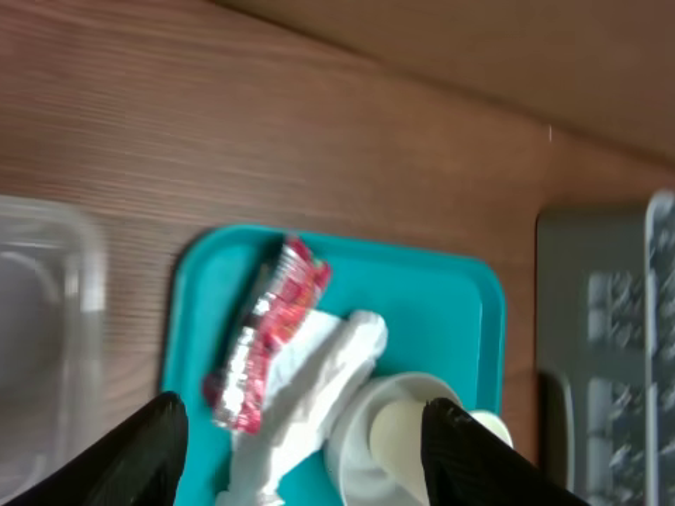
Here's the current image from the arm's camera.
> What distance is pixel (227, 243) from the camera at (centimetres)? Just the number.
31.4
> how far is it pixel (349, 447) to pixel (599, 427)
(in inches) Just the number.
9.3
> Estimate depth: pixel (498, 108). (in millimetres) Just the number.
468
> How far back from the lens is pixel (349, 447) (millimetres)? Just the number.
353
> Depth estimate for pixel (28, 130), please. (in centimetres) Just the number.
26.3
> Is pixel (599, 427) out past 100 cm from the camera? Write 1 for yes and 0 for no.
0
